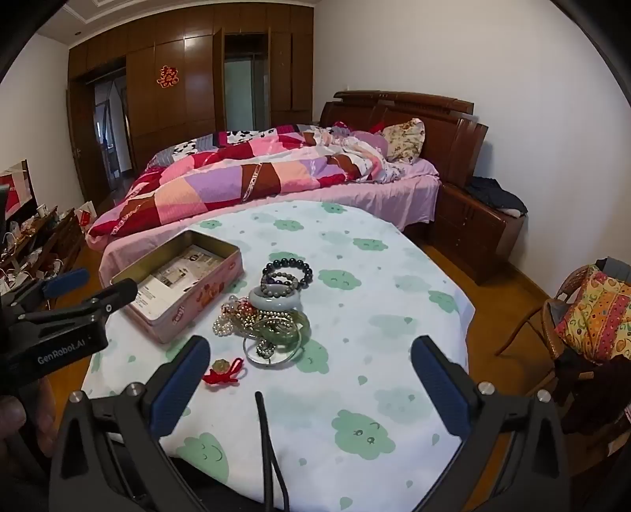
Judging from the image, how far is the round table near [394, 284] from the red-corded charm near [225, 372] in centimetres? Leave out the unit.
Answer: 28.6
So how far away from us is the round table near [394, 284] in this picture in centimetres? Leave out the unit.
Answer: 37.7
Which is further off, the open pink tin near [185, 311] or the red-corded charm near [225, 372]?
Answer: open pink tin
